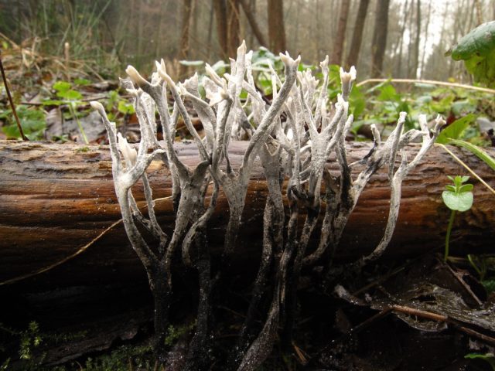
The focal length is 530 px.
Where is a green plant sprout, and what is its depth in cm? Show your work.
Location: (456, 202)
Opposite edges: (444, 260), (462, 176)
Size in the image = √((462 - 444)² + (260 - 176)²) = 86 px
Physical size ≈ 1.9 cm
Distance = focal length × physical size / size in the image = 530 × 1.9 / 86 = 11.7 cm
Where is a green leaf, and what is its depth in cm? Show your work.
Location: (455, 129)
Opposite edges: (437, 142), (474, 114)
Size in the image = √((474 - 437)² + (142 - 114)²) = 46 px
Physical size ≈ 1.3 cm
Distance = focal length × physical size / size in the image = 530 × 1.3 / 46 = 15.0 cm
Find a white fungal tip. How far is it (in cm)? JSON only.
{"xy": [127, 151], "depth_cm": 9.6}
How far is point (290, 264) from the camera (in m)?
0.106
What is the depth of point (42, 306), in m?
0.115
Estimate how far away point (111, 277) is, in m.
0.111
